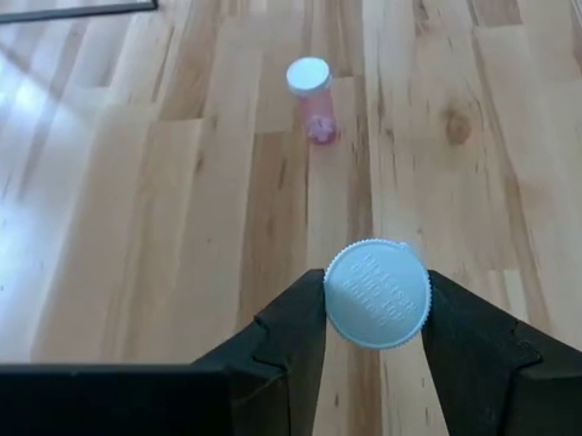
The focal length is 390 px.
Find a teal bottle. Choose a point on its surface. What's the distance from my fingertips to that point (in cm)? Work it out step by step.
Where the fingertips would meet: at (379, 289), depth ~ 11.0 cm
Teal bottle: at (376, 294), depth ~ 9.2 cm
Forward = object depth - fingertip depth = 9.2 - 11.0 = -1.8 cm
Right of the fingertips ~ -0.2 cm
Down from the fingertips ~ -0.2 cm
Distance = sqrt(forward**2 + right**2 + down**2) = sqrt((-1.8)**2 + (-0.2)**2 + (-0.2)**2) = 1.8 cm
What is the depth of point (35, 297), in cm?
26.4
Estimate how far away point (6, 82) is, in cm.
35.7
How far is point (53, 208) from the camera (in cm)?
29.2
